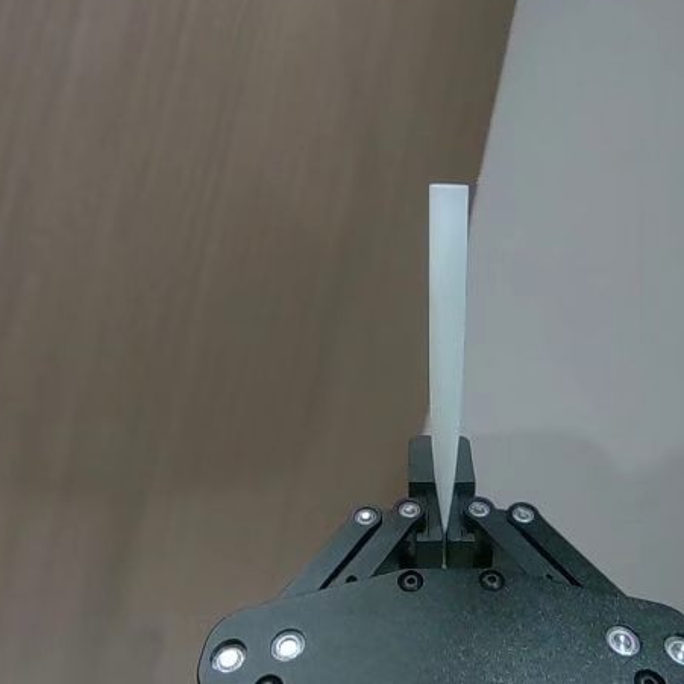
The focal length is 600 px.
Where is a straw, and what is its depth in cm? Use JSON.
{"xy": [448, 337], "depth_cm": 14.6}
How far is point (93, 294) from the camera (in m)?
0.336
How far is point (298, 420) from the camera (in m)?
0.568
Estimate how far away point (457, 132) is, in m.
0.731
